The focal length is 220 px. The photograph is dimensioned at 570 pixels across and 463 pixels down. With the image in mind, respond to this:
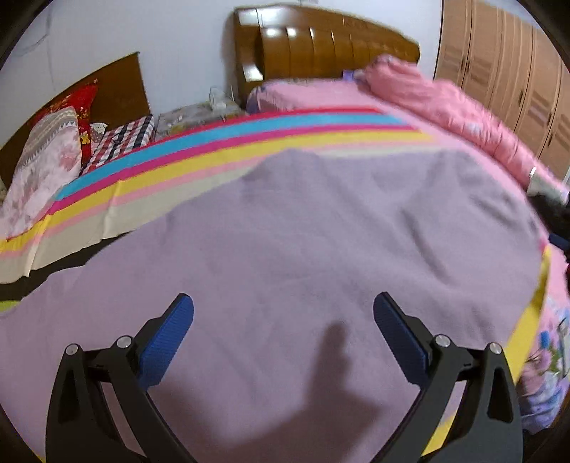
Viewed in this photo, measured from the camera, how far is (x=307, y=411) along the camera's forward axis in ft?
0.279

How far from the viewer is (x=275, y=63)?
3.384 feet

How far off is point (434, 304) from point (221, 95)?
141.4cm

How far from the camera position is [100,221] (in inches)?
7.83

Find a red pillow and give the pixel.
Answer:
[83,103]

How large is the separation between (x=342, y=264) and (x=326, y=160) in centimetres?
13.2

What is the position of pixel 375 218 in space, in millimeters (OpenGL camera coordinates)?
(72, 12, -163)

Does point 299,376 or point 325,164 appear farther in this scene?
point 325,164

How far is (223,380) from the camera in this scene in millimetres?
96

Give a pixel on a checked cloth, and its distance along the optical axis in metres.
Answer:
[120,141], 0.807 metres

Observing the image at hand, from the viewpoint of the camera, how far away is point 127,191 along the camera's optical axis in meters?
0.235

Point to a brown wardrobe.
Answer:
[506,71]

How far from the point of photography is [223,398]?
0.090m

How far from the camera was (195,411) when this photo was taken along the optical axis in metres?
0.082

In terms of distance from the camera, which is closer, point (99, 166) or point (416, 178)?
point (416, 178)

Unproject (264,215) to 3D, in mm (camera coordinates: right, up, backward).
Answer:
(-14, 14, -173)

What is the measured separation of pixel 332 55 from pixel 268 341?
5.440 ft

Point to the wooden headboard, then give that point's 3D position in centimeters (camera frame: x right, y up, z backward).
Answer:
(321, 46), at (25.1, 123.1, -104.8)

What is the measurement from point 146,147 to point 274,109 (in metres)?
0.712

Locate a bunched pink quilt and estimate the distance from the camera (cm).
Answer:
[438,103], 71.5 cm

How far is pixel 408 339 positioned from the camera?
74 millimetres

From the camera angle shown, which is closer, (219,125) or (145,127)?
(219,125)
